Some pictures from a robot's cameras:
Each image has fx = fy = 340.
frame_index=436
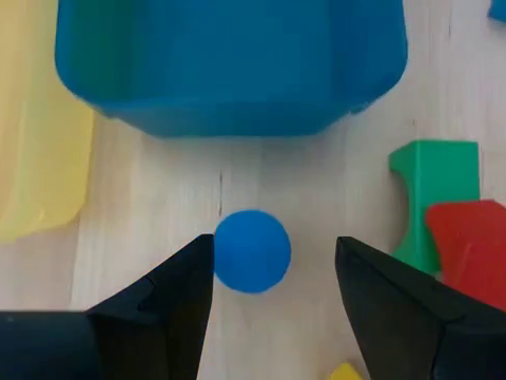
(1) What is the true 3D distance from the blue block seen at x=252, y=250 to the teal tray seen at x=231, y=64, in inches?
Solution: 4.6
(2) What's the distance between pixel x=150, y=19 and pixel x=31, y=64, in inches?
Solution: 2.8
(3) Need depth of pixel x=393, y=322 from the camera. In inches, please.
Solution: 2.9
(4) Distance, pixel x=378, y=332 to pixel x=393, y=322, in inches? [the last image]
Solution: 0.3
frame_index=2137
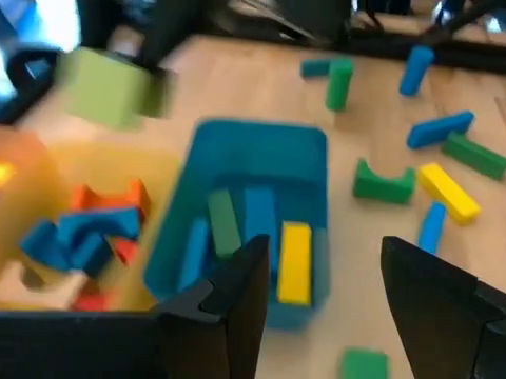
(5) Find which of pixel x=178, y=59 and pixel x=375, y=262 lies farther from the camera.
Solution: pixel x=178, y=59
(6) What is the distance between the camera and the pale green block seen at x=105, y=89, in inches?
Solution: 6.5
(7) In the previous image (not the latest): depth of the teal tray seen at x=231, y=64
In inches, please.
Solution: 7.5
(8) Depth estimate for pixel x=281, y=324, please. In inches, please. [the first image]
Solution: 6.8
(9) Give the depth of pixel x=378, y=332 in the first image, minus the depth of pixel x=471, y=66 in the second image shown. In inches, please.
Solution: -17.3
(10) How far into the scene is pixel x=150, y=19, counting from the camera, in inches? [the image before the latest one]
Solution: 7.5
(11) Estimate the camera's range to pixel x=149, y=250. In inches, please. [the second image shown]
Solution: 10.0
